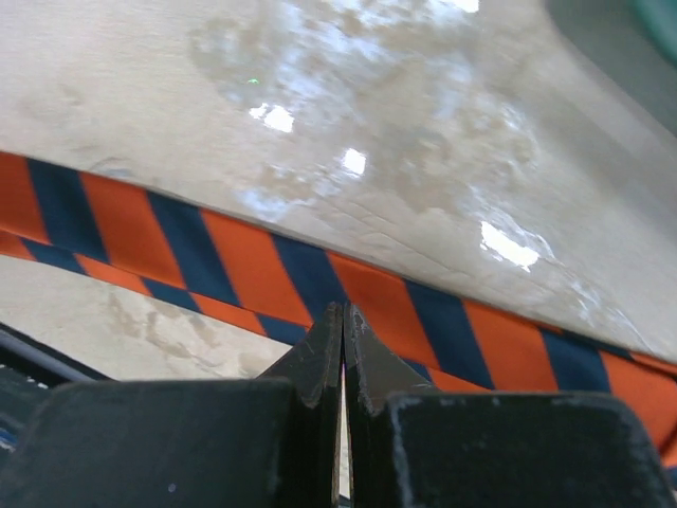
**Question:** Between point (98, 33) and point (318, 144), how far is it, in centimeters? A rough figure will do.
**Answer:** 9 cm

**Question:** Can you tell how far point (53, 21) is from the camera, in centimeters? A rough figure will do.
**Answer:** 15 cm

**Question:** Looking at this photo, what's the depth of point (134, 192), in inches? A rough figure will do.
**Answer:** 7 in

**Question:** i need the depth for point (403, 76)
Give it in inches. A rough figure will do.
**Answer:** 5 in

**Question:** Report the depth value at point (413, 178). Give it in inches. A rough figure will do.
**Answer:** 6 in

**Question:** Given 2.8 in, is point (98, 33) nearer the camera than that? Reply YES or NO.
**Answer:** NO

